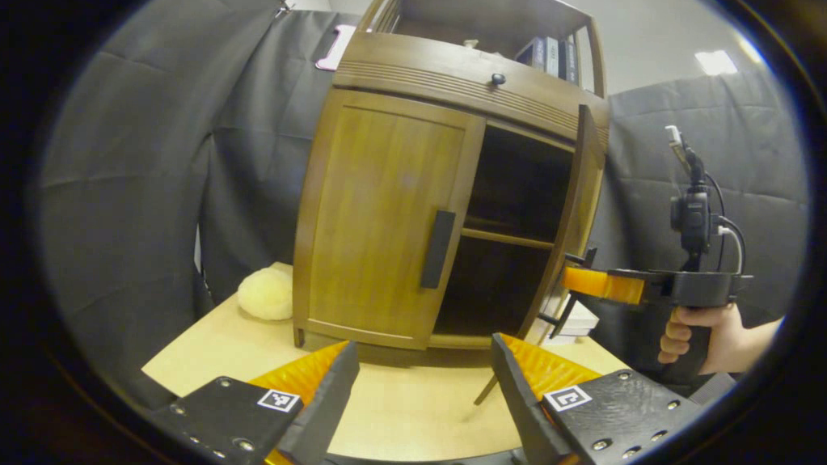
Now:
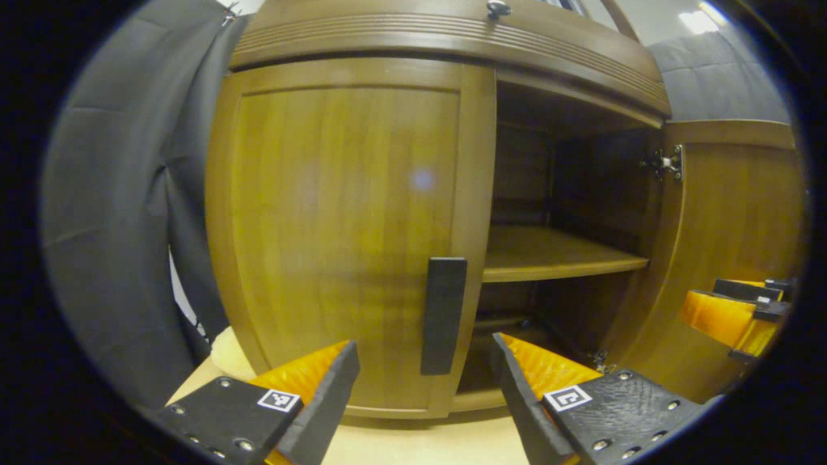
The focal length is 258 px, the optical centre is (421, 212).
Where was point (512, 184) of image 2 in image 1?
[496, 192]
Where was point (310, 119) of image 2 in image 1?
[382, 133]
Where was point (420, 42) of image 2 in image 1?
[447, 96]
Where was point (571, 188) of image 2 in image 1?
[540, 200]
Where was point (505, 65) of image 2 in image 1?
[495, 116]
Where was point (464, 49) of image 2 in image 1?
[471, 105]
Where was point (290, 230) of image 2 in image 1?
[358, 191]
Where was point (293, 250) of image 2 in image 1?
[357, 202]
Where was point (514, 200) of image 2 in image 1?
[496, 204]
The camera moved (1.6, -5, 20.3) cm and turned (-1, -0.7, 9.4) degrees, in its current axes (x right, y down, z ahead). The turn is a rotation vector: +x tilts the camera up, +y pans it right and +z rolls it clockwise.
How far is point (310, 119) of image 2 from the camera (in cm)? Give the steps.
Match in image 1: (382, 133)
Lens distortion: too large to triangulate
Depth ≈ 20.5 cm
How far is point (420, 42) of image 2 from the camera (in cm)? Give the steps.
Match in image 1: (447, 96)
Lens distortion: too large to triangulate
Depth ≈ 20.6 cm
